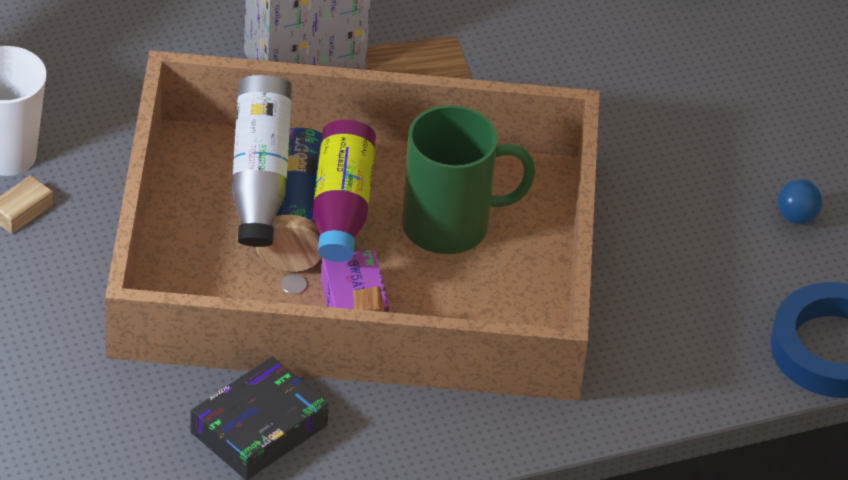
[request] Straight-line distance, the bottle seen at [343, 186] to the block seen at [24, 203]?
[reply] I'd say 0.29 metres.
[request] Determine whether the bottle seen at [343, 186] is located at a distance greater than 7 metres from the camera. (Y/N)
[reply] N.
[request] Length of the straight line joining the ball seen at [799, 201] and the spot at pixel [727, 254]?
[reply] My estimate is 0.08 metres.
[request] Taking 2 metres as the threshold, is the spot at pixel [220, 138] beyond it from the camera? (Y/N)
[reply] Y.
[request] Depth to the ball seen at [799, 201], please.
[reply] The camera is 3.04 metres from the ball seen at [799, 201].
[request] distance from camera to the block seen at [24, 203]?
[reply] It's about 3.00 metres away.
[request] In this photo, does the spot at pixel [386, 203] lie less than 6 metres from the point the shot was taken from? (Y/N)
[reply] Y.
